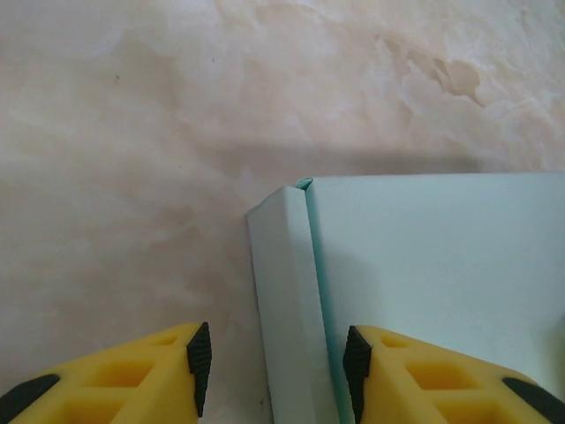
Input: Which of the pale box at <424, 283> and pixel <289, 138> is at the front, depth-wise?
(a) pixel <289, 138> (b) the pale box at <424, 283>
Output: (b) the pale box at <424, 283>
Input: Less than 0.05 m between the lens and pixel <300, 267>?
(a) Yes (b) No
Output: (b) No
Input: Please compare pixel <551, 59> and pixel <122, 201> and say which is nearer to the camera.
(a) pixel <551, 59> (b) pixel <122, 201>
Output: (b) pixel <122, 201>
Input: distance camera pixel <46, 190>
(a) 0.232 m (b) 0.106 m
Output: (b) 0.106 m
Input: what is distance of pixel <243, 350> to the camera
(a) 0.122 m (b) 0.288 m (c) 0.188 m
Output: (a) 0.122 m
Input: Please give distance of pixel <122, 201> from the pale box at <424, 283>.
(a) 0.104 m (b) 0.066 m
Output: (a) 0.104 m
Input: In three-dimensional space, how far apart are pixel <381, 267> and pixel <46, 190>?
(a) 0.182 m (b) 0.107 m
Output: (b) 0.107 m
